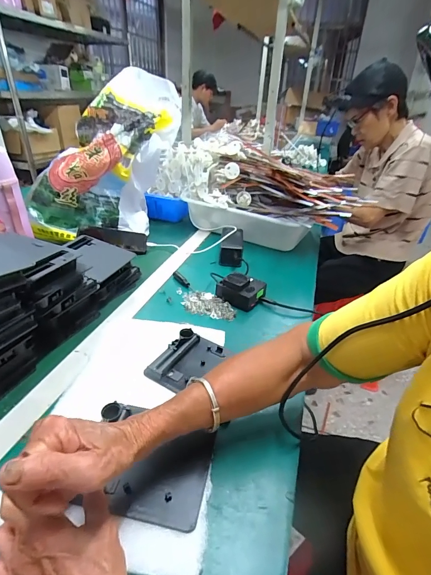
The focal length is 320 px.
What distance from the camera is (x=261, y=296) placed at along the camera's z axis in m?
0.63

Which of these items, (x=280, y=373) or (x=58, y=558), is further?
(x=280, y=373)

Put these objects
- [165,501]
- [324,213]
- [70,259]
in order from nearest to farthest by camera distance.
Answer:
[165,501], [70,259], [324,213]

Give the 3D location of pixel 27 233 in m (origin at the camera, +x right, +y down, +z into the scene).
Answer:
(-0.386, -0.111, 0.666)

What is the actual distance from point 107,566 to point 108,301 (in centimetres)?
44.2

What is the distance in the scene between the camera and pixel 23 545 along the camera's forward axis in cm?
23.4

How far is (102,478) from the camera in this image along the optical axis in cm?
23.4

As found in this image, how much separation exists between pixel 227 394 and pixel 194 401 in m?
0.03

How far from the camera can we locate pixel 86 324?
0.56m

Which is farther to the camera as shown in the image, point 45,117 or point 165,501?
point 45,117

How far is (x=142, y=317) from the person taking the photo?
1.808 ft

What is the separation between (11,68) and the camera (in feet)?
5.62

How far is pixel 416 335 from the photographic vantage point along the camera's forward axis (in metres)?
0.26

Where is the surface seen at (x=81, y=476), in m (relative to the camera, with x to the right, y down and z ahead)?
(-0.094, 0.132, 0.227)

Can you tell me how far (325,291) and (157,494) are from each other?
1.01 m

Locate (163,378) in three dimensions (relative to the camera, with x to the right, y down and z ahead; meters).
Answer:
(-0.070, 0.121, 0.434)

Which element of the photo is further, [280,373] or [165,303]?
[165,303]

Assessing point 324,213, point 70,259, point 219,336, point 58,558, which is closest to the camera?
point 58,558

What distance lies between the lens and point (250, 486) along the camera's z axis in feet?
1.09

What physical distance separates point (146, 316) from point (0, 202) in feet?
1.13

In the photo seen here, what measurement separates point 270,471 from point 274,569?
0.08 metres

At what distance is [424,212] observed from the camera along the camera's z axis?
1123 millimetres

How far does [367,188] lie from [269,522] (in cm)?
127.3
